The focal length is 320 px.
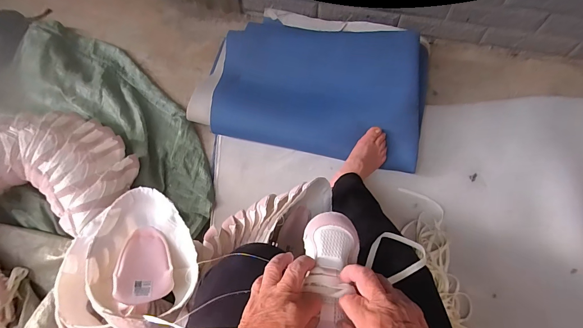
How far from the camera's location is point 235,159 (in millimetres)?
807

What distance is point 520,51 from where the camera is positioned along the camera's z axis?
0.939 meters

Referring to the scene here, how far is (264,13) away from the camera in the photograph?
100.0 cm

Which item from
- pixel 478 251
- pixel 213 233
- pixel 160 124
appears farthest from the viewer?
pixel 160 124

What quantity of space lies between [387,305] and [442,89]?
813mm

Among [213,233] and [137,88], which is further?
[137,88]

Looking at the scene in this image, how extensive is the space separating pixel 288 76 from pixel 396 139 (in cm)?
32.5

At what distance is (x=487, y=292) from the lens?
715mm

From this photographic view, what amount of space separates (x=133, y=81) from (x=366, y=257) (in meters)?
0.839

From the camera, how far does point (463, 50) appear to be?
3.117 ft

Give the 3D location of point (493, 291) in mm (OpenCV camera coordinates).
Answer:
(454, 285, 711)

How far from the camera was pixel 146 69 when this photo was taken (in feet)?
3.133

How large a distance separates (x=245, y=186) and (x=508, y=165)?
2.156 ft

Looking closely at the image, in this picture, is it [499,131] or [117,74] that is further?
[117,74]

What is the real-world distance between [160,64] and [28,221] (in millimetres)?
537

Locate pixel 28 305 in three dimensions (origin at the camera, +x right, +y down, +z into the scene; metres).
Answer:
(-0.545, 0.293, 0.657)

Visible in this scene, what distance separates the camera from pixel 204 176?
80.0 cm

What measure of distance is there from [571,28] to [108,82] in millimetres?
1266

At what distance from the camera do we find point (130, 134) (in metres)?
0.835

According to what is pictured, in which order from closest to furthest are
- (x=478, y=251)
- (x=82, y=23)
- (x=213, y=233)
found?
(x=213, y=233), (x=478, y=251), (x=82, y=23)

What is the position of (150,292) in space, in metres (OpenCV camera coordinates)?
(-0.212, 0.193, 0.475)

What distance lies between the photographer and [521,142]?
789 millimetres

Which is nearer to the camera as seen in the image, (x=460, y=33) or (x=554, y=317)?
(x=554, y=317)
